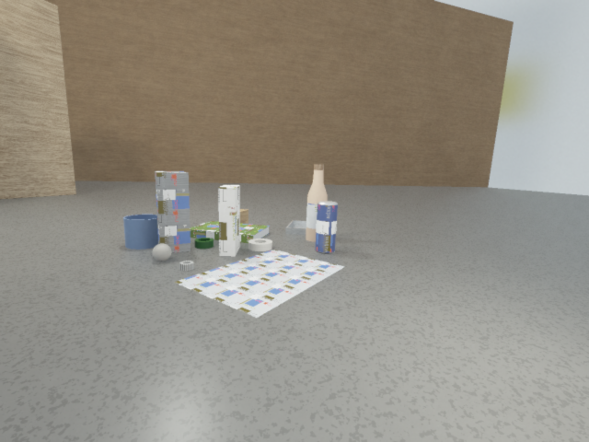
The ball near (x=161, y=252) lies at roughly 64.8 centimeters from the camera.
In this image, the depth of the mug near (x=141, y=231) is roughly 74.4 centimeters.
The depth at the bottle near (x=313, y=199) is 87.0 centimeters.
